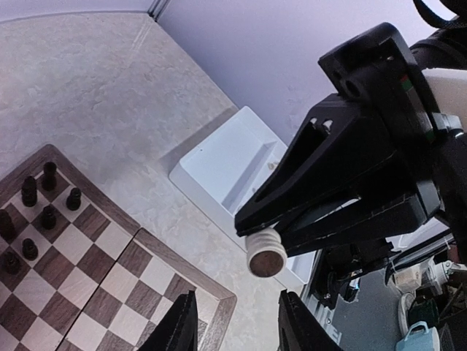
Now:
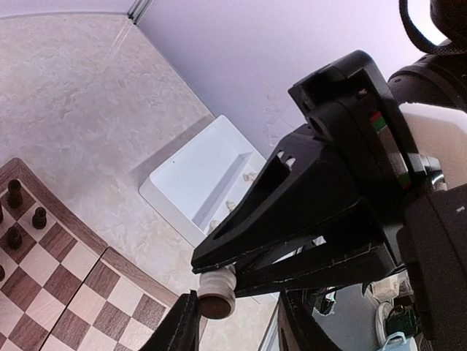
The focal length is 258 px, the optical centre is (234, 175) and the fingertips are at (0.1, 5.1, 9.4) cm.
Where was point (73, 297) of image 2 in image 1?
[106, 275]
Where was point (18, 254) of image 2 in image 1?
[52, 233]
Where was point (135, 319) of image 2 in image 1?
[166, 297]
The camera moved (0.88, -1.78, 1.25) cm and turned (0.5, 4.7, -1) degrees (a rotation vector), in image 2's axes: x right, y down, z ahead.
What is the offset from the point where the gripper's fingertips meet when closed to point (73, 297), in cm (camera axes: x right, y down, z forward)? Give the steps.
In image 1: (106, 275)
Lens distortion: too large to triangulate
Estimated depth ≈ 18.7 cm
Right of the camera ≈ -14.8 cm
Down from the camera ≈ 11.1 cm
Offset = (right, down, depth) − fingertips = (-14.8, 11.1, 18.7) − (0.1, 5.1, 9.4) = (-14.9, 6.0, 9.3) cm
Would closing now pinch that exact spot? no
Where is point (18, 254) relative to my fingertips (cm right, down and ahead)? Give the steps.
In image 1: (52, 233)
Lens distortion: too large to triangulate
Estimated depth ≈ 16.9 cm
Right of the camera ≈ -19.6 cm
Down from the camera ≈ 7.1 cm
Offset = (right, down, depth) − fingertips = (-19.6, 7.1, 16.9) − (0.1, 5.1, 9.4) = (-19.7, 2.0, 7.5) cm
Would closing now pinch that exact spot? no
